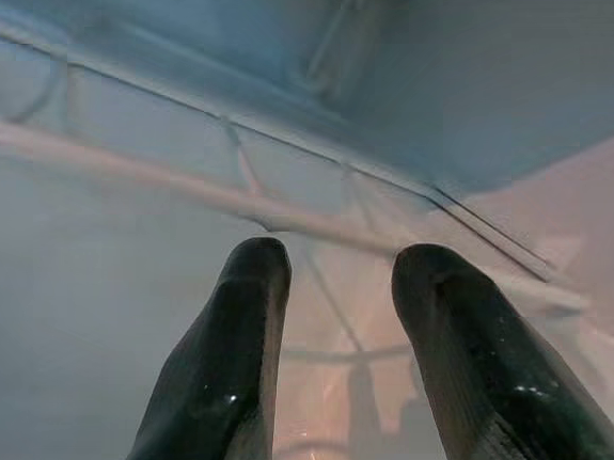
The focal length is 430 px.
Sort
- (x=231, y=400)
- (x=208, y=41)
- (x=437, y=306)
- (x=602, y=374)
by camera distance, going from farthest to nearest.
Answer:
1. (x=208, y=41)
2. (x=602, y=374)
3. (x=437, y=306)
4. (x=231, y=400)

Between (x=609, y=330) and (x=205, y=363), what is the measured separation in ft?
0.43

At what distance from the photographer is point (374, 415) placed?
209 mm

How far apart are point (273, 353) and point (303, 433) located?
0.19m

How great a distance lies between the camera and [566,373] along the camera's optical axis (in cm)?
6.2

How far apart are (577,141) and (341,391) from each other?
0.16 metres

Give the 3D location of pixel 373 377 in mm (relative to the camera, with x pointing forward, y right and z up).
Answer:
(215, 33, -74)

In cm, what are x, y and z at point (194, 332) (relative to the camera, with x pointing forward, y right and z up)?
(6.6, -1.7, -1.6)

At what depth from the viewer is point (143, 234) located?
18.0cm

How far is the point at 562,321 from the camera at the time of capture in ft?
0.48

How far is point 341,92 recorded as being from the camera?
32.4cm

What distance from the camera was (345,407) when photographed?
226mm

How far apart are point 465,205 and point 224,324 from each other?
161 mm

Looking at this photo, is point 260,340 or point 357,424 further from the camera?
point 357,424

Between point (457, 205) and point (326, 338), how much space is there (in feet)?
0.32

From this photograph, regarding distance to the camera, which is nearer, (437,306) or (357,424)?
(437,306)

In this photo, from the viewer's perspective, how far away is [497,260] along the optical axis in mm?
175

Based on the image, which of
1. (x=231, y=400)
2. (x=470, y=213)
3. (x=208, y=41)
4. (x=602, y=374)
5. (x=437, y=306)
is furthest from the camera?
(x=208, y=41)

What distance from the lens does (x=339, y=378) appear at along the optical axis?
233mm

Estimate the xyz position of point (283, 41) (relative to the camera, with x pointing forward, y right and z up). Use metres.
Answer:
(0.312, -0.017, 0.138)

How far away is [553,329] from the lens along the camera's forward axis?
14.8cm

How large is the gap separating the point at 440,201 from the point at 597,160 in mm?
71

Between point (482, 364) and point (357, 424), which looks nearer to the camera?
point (482, 364)
